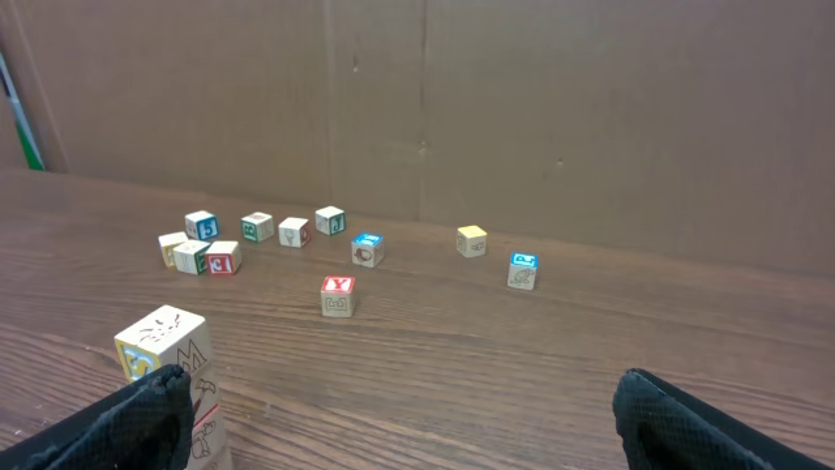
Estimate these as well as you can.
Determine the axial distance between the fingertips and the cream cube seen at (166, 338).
9.7 centimeters
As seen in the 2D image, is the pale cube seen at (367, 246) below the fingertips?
no
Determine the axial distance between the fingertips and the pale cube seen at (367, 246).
38.3 centimeters
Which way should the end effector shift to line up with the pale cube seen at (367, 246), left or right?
left
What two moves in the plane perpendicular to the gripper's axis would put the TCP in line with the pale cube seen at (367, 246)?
5.8 centimeters to the left and 15.4 centimeters down
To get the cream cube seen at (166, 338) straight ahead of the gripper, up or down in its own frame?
down
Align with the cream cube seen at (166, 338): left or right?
left
